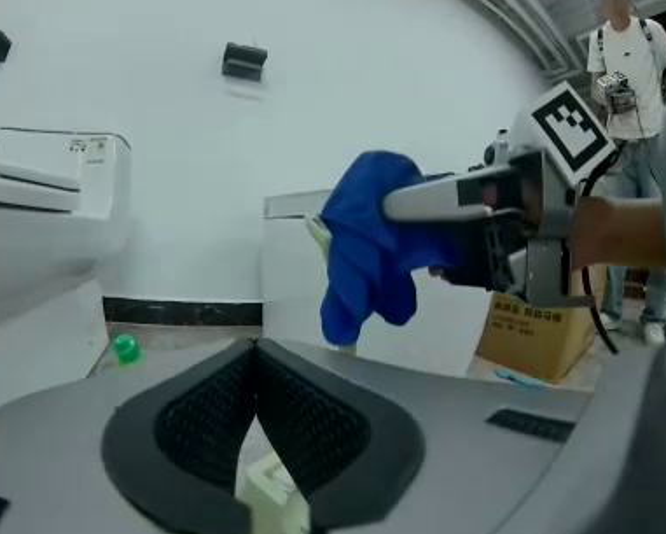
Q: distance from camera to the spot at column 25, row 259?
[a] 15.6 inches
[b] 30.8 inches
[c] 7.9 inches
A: c
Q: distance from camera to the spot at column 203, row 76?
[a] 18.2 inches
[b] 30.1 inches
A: b
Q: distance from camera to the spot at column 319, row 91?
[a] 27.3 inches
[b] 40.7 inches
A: b
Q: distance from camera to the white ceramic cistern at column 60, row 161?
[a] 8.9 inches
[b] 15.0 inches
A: b
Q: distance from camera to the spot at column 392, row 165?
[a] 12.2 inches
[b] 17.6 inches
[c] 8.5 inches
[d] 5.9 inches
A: c
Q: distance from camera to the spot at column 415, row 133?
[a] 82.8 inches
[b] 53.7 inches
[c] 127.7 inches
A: b
